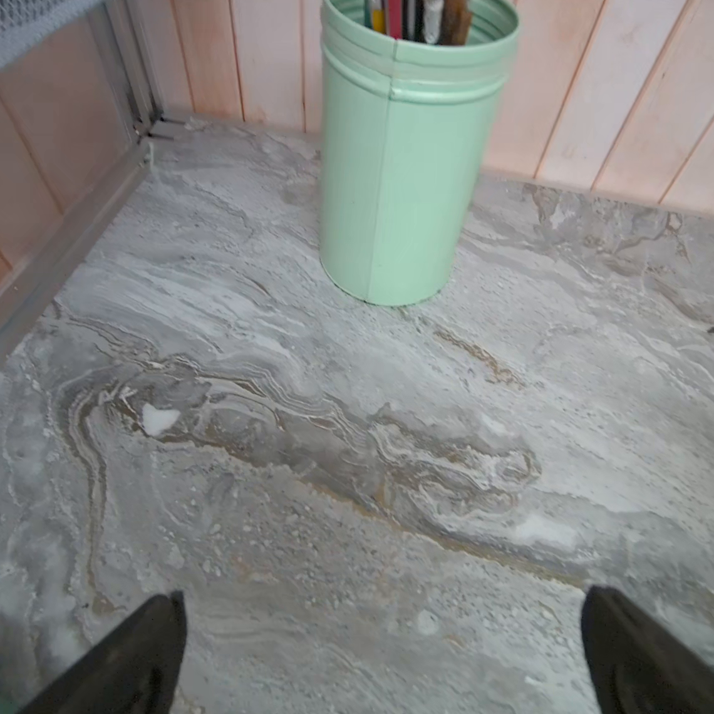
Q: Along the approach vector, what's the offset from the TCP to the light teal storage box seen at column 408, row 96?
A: 16.5 cm
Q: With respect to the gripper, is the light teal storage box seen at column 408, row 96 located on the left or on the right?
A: right
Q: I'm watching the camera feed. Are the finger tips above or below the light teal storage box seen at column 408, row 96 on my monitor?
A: below
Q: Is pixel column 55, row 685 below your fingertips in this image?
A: yes
